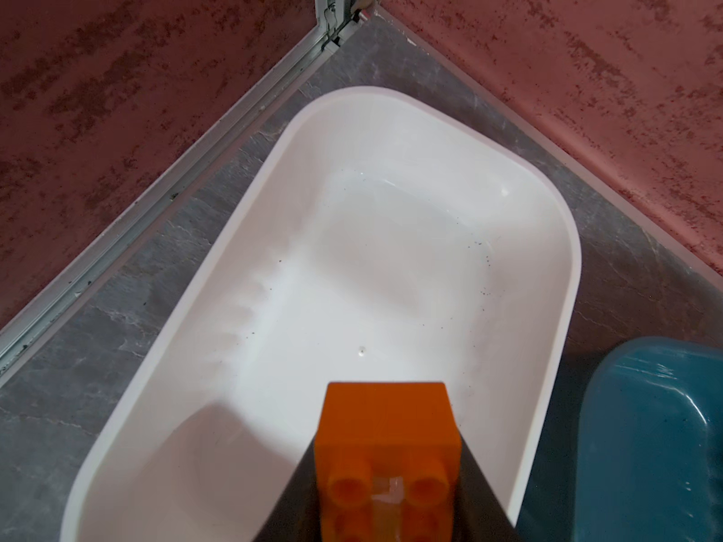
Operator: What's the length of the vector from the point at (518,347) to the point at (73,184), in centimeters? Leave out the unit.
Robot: 29.0
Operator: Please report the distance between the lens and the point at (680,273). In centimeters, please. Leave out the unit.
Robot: 22.5
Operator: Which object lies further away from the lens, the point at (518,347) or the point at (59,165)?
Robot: point at (59,165)
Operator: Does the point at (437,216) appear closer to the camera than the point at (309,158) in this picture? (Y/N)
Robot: N
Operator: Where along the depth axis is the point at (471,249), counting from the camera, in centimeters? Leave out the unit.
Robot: 21.2
